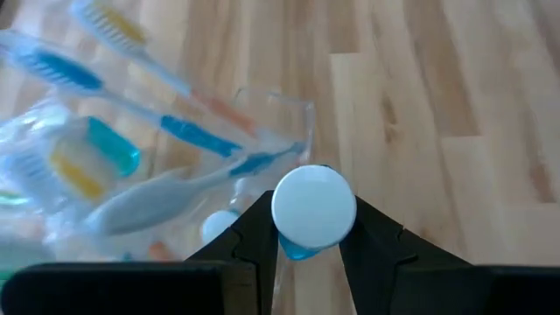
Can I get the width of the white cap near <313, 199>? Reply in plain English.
That'd be about 22 mm.
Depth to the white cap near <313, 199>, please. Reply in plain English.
76 mm.
